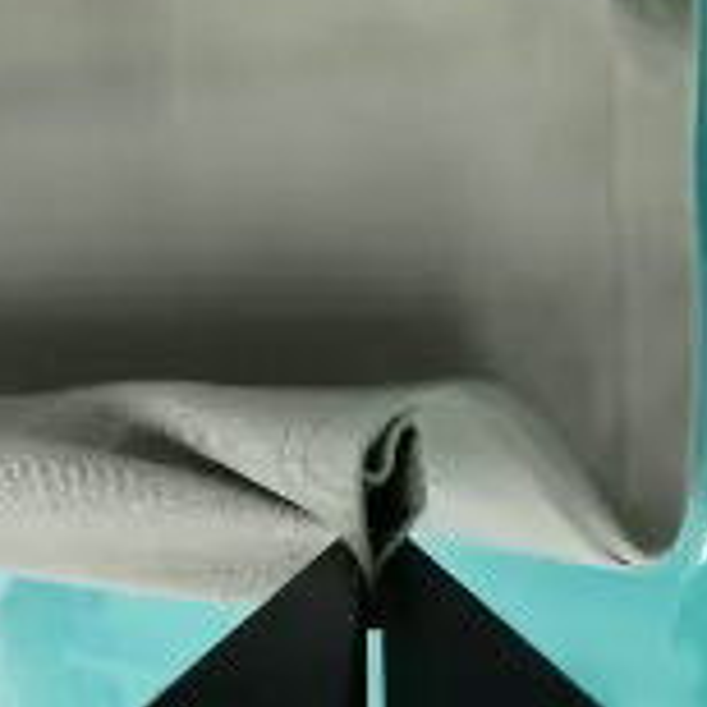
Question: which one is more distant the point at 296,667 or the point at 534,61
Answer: point at 534,61

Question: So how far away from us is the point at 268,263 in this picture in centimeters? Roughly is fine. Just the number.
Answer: 27

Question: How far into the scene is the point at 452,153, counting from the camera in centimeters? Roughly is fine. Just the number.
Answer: 25

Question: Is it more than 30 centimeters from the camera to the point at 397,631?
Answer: no

